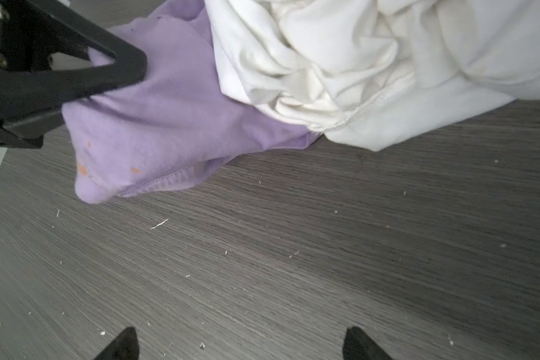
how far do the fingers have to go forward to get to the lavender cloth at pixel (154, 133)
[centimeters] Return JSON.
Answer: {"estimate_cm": 7.1}
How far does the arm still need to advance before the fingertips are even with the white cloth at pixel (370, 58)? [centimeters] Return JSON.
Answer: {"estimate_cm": 8.5}
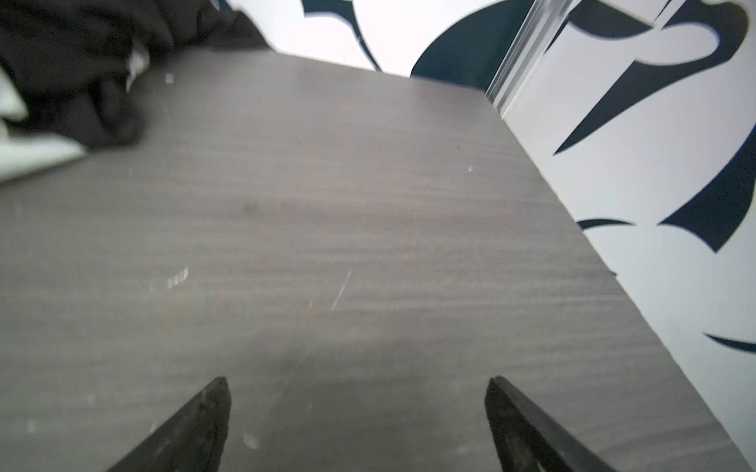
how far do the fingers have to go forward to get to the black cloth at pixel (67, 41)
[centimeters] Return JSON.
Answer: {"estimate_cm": 15.3}
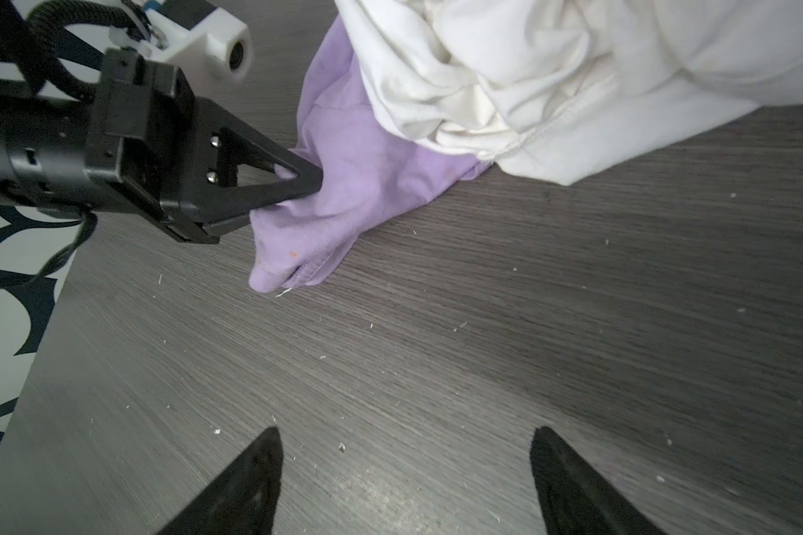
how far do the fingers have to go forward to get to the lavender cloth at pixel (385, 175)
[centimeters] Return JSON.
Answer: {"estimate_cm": 11.7}
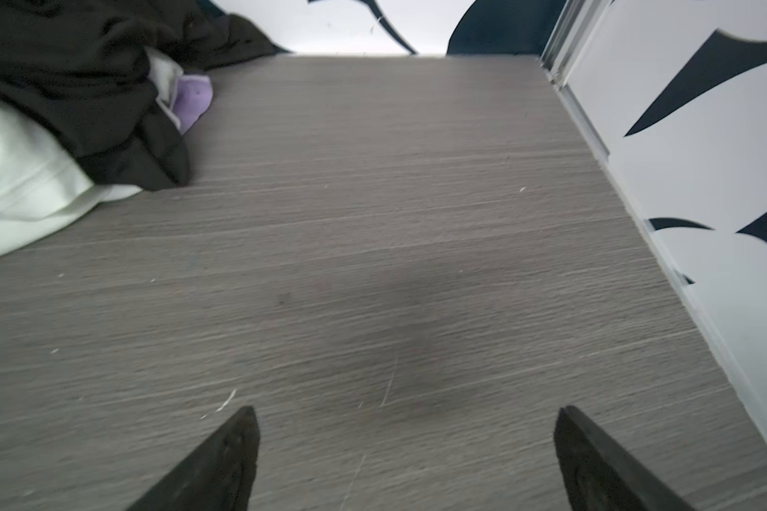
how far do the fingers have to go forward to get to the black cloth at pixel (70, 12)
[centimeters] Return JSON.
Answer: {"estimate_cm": 19.4}
